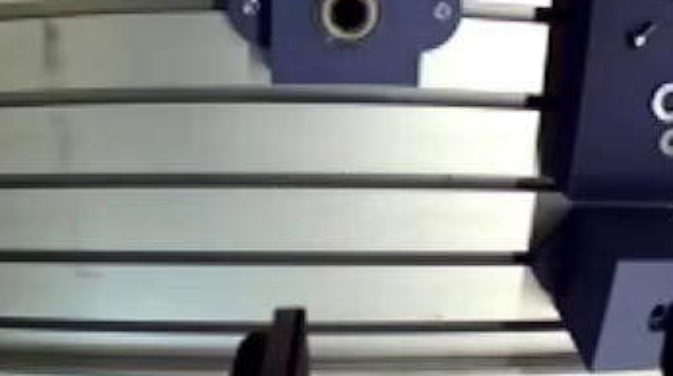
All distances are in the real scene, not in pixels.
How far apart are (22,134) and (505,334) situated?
32.3 centimetres

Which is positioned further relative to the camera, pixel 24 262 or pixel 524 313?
pixel 524 313

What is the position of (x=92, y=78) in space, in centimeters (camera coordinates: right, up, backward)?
(-13.2, 6.0, -38.7)

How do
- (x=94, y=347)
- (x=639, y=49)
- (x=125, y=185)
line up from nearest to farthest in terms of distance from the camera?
(x=639, y=49) → (x=125, y=185) → (x=94, y=347)

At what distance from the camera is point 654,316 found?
0.394 metres

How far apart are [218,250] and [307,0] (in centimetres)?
16.0

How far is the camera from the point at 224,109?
1.309 ft

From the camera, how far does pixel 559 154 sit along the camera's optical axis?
1.321 feet

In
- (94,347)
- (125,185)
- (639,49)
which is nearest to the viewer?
(639,49)

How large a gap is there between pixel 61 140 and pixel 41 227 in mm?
59

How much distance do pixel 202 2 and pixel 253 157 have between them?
0.296 feet

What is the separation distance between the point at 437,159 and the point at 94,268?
21.4cm

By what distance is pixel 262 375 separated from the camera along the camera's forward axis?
5.30 inches

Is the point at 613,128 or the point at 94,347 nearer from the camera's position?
the point at 613,128

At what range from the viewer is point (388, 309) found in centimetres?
45.4

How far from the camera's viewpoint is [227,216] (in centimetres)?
42.4

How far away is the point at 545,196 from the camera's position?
430mm

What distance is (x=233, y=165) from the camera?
1.349 feet

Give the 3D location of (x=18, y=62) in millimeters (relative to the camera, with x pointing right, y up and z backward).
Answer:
(-174, 70, -379)

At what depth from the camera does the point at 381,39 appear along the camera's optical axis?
1.187ft

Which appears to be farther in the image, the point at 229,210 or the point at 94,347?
the point at 94,347

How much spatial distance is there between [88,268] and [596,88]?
1.035 ft

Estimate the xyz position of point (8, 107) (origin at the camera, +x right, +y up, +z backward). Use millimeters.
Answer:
(-185, 47, -390)
